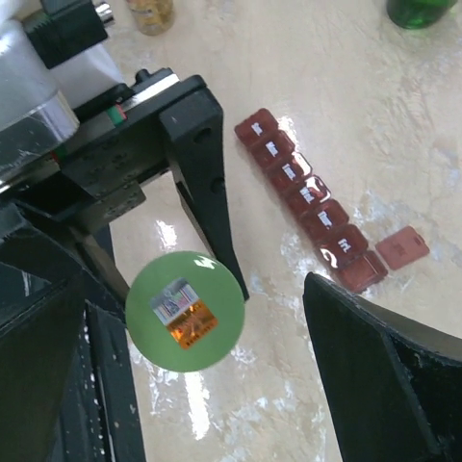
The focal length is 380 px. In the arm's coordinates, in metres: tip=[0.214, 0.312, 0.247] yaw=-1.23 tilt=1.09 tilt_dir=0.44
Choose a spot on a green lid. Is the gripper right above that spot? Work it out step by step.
Green lid: pixel (185, 310)
Spot straight below the gripper: (196, 284)
Error right in the picture: about -0.005 m
Error up in the picture: about -0.011 m
Picture right, in the arm's axes = (cos(yaw), sin(yaw)) = (cos(-1.23), sin(-1.23)) = (0.334, -0.942)
Picture up, in the arm's axes = (-sin(yaw), cos(yaw)) = (0.942, 0.334)
Move = error right * picture right + error up * picture up = -0.005 * (0.334, -0.942) + (-0.011) * (0.942, 0.334) = (-0.012, 0.001) m
Target = tip + move = (0.214, 0.312) + (-0.012, 0.001) = (0.202, 0.313) m
Distance to move = sqrt((-0.012)^2 + 0.001^2) = 0.012 m
Lined up (within 0.02 m)? 0.012 < 0.02, so yes
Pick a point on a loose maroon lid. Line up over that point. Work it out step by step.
Loose maroon lid: pixel (403, 246)
Spot straight below the gripper: (196, 284)
Error right in the picture: about 0.144 m
Error up in the picture: about 0.043 m
Picture right, in the arm's axes = (cos(yaw), sin(yaw)) = (cos(-1.23), sin(-1.23)) = (0.334, -0.942)
Picture up, in the arm's axes = (-sin(yaw), cos(yaw)) = (0.942, 0.334)
Move = error right * picture right + error up * picture up = 0.144 * (0.334, -0.942) + 0.043 * (0.942, 0.334) = (0.089, -0.121) m
Target = tip + move = (0.214, 0.312) + (0.089, -0.121) = (0.303, 0.191) m
Distance to move = sqrt(0.089^2 + (-0.121)^2) = 0.150 m
Already lined up (within 0.02 m)? 0.150 >= 0.02, so no
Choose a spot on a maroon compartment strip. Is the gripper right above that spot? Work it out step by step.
Maroon compartment strip: pixel (304, 197)
Spot straight below the gripper: (196, 284)
Error right in the picture: about 0.067 m
Error up in the picture: about 0.096 m
Picture right, in the arm's axes = (cos(yaw), sin(yaw)) = (cos(-1.23), sin(-1.23)) = (0.334, -0.942)
Picture up, in the arm's axes = (-sin(yaw), cos(yaw)) = (0.942, 0.334)
Move = error right * picture right + error up * picture up = 0.067 * (0.334, -0.942) + 0.096 * (0.942, 0.334) = (0.113, -0.031) m
Target = tip + move = (0.214, 0.312) + (0.113, -0.031) = (0.327, 0.281) m
Distance to move = sqrt(0.113^2 + (-0.031)^2) = 0.117 m
Lined up (within 0.02 m)? 0.117 >= 0.02, so no
